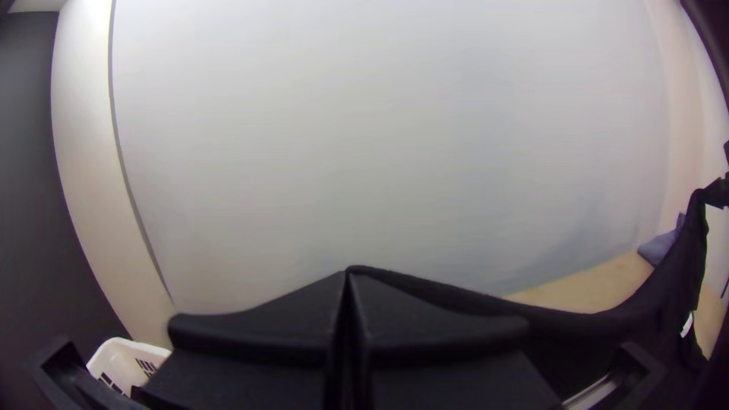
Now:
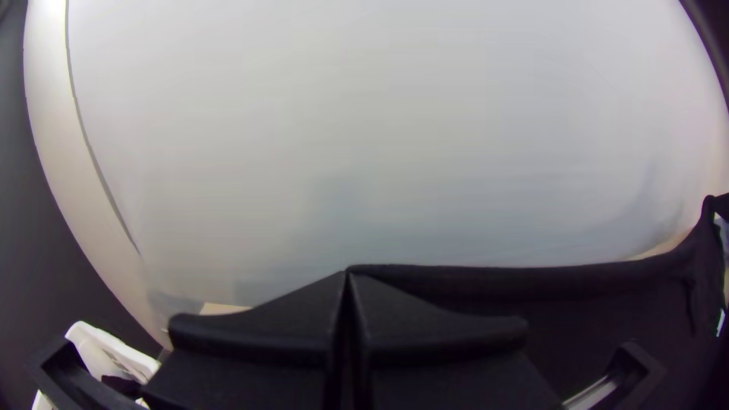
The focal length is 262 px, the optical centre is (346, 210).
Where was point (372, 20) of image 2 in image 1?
[366, 136]
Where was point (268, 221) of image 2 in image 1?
[290, 265]
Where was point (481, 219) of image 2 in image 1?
[438, 263]
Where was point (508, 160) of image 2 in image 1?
[454, 222]
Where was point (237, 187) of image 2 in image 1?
[269, 240]
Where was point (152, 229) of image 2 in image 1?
[186, 267]
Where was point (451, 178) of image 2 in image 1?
[415, 236]
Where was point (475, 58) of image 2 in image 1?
[430, 158]
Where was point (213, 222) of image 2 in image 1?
[246, 264]
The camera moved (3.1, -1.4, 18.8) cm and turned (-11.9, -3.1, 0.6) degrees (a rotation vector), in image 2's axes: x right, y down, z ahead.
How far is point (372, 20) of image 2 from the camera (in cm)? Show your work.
Same point in image 1: (366, 136)
Lens distortion: too large to triangulate
Depth ≈ 23.8 cm
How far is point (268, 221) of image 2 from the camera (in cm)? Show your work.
Same point in image 1: (290, 265)
Lens distortion: small
Corrected for the turn = (290, 265) rotated by (11.9, 3.1, -0.6) degrees = (306, 210)
Parallax in x = 306 − 268 = 38 px
Pixels from centre = 306 − 346 = -40 px
Depth = (focal length × move right − pixels from centre × move ahead) ÷ parallax = (262 × 3.1 − (-40) × 18.8) ÷ 38 = (812.2 − (-752)) ÷ 38 = 1564.2 ÷ 38 = 41.2 cm
